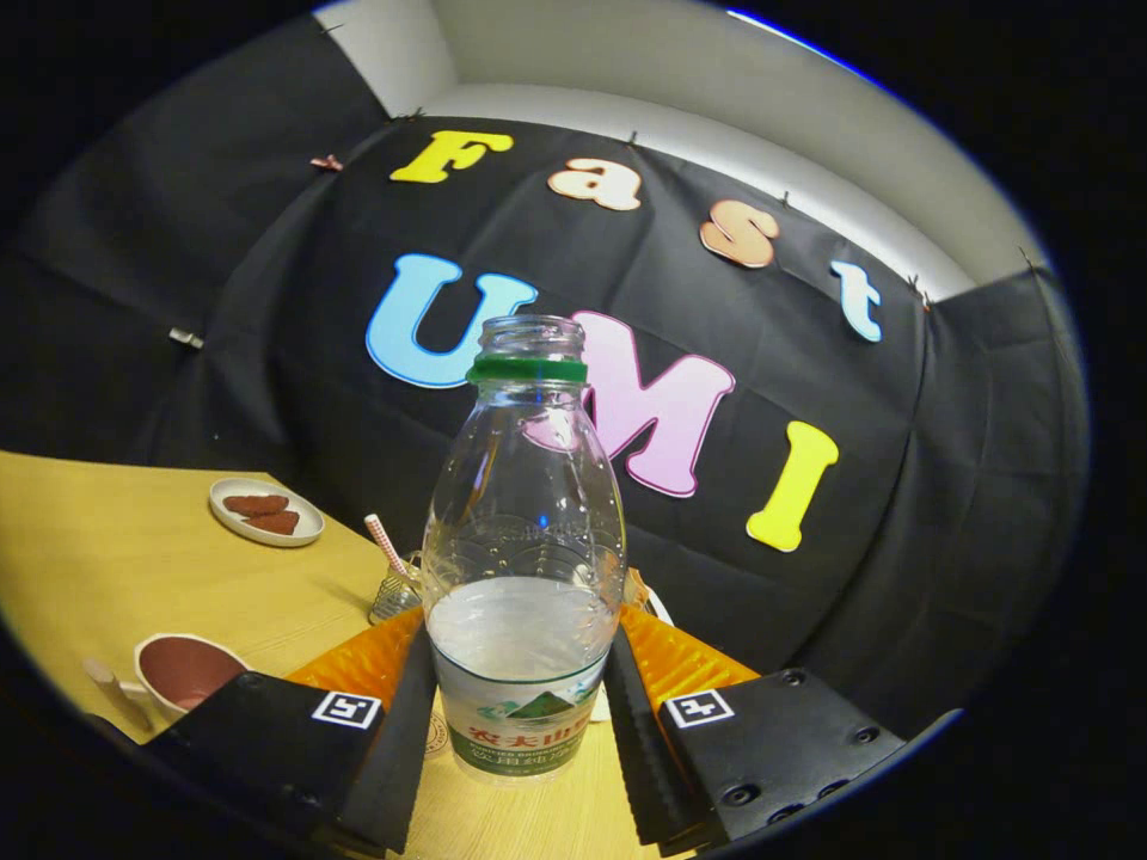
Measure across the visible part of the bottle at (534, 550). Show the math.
True size ≈ 5.6 cm
Endpoints: (422, 550), (625, 550)
Size in pixels = 625 - 422 = 203 px
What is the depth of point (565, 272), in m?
0.72
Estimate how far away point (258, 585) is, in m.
0.37
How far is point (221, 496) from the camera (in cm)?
51.2
